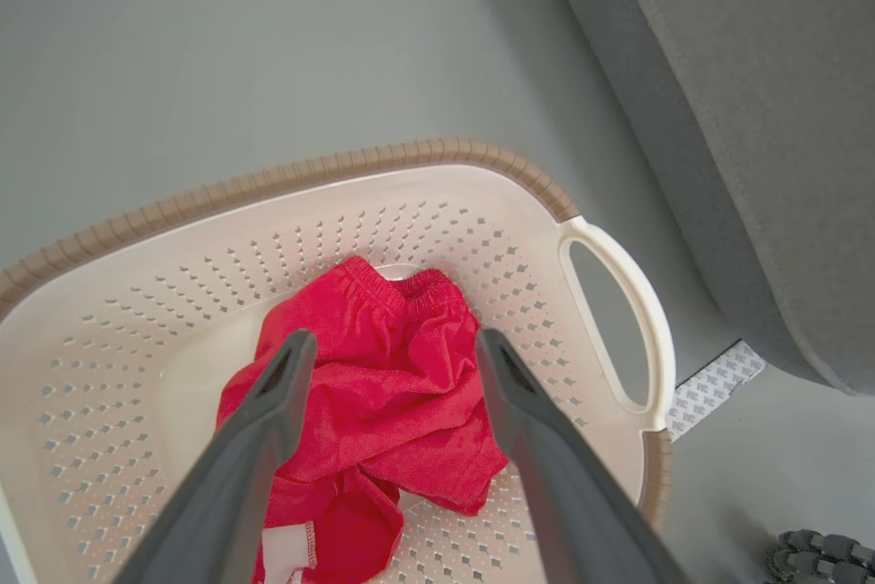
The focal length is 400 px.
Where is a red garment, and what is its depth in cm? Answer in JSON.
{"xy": [394, 427], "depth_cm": 23.4}
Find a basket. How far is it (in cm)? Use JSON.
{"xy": [99, 343], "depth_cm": 22.4}
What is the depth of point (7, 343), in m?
0.167
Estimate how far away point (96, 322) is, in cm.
21.2
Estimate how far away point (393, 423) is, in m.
0.234
